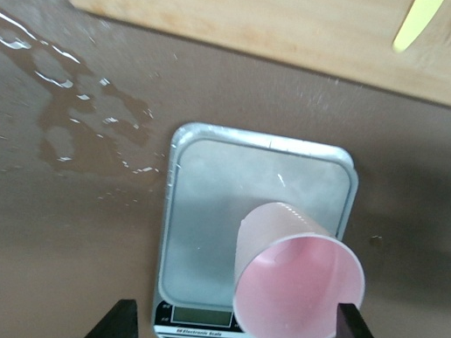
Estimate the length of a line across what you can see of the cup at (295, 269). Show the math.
True span ≈ 7.6 cm
Opposite edges: (246, 332), (326, 231)
Span in pixels = sqrt((326 - 246)^2 + (332 - 231)^2) = 129 px
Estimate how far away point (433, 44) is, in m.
0.26
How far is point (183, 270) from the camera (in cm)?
27.2
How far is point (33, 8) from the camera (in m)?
0.24
